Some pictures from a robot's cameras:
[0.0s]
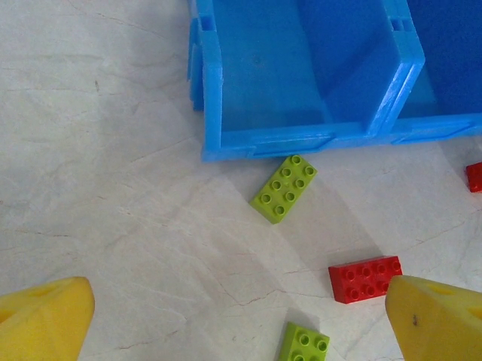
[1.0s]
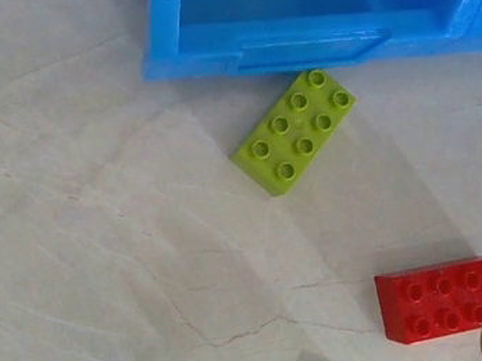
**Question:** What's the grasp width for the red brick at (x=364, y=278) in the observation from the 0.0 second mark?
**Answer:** 32 mm

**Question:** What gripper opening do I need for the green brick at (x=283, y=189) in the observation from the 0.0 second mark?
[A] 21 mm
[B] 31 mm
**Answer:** [B]

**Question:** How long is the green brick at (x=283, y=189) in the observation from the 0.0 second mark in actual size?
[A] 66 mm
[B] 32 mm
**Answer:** [A]

